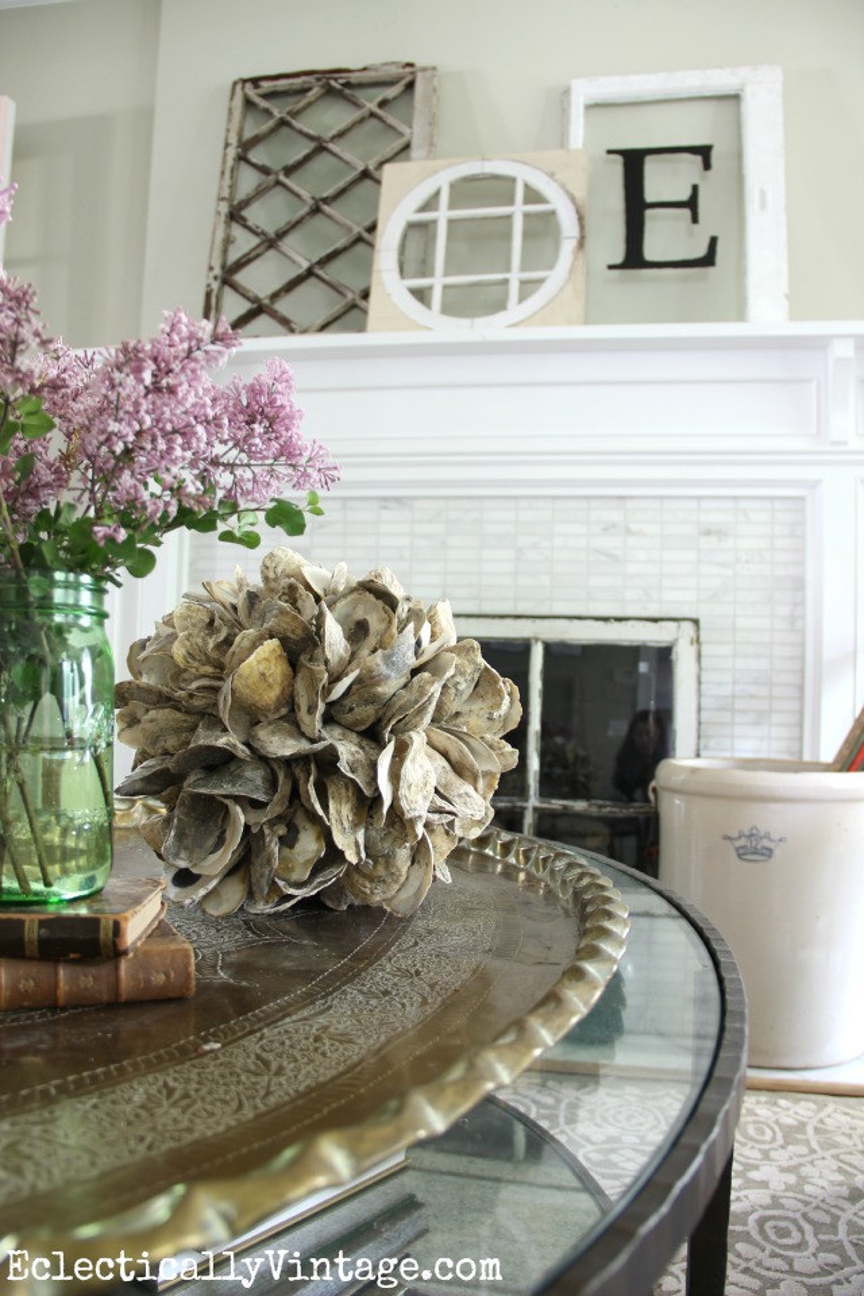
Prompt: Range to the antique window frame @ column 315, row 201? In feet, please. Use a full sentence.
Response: Seen from the camera, the antique window frame @ column 315, row 201 lies at a depth of 9.1 feet.

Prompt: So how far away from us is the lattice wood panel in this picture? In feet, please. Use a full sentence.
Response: The lattice wood panel sits 9.2 feet from the camera.

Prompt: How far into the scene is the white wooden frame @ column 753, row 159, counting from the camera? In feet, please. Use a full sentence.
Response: Relative to the camera, the white wooden frame @ column 753, row 159 sits at a depth of 8.5 feet.

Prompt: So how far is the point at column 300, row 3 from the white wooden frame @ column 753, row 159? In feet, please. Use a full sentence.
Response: In the real scene, the point at column 300, row 3 and the white wooden frame @ column 753, row 159 are separated by 3.9 feet, point to point.

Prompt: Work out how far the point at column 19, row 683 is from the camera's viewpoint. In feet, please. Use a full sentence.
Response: The point at column 19, row 683 sits 3.7 feet from the camera.

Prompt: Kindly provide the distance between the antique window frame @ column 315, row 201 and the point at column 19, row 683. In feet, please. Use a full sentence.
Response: A straight line from the antique window frame @ column 315, row 201 to the point at column 19, row 683 would be 6.4 feet long.

